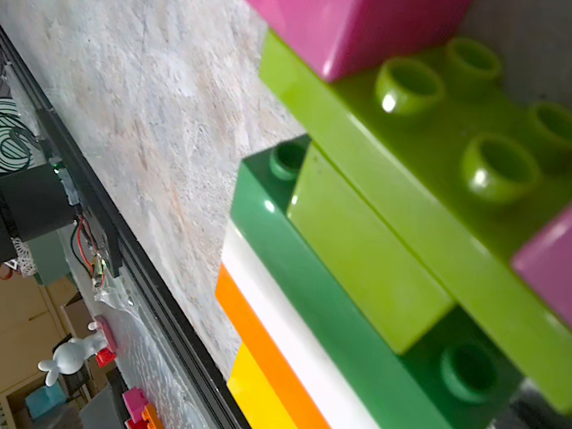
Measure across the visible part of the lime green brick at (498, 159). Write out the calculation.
True size: about 3.0 cm
Edge pixels: (405, 244), (557, 106)
Size in pixels = sqrt((557 - 405)^2 + (244 - 106)^2) = 205 px
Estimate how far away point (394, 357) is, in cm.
7.1
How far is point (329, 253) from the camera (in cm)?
7.6
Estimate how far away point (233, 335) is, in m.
0.222
